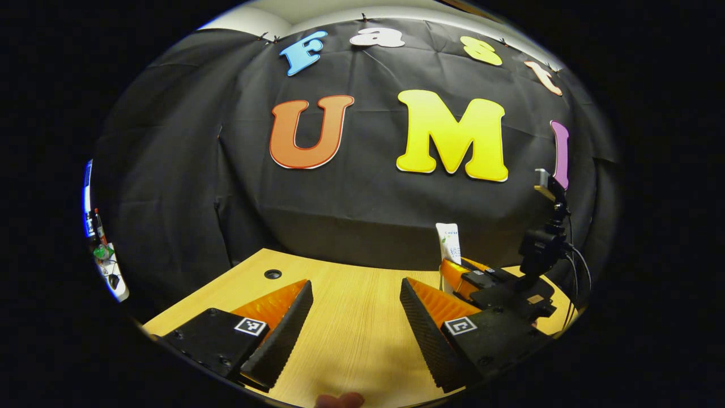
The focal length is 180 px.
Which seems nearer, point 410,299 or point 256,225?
point 410,299

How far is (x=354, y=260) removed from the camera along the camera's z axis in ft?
1.705

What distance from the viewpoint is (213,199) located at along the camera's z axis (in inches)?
20.32

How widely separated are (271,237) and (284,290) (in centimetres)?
53.3

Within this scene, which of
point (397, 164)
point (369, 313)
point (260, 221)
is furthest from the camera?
point (260, 221)

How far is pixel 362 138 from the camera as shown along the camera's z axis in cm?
45.7

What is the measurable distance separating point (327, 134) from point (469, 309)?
52.7 centimetres

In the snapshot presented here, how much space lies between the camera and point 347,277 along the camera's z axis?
0.476 m

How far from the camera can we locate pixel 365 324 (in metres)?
0.299

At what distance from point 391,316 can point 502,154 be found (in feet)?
1.839

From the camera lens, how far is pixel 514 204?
0.397 metres

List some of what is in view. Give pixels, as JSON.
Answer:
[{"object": "stand", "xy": [542, 243]}, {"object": "toothpaste tube", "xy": [449, 241]}]

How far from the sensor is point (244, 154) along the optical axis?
20.27 inches

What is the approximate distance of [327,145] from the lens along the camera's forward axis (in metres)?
0.477

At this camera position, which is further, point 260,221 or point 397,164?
point 260,221

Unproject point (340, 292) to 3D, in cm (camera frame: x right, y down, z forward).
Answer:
(-5.0, 23.7, 40.7)

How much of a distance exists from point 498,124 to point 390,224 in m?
0.479

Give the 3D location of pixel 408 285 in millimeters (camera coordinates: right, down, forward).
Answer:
(37, 69, 126)
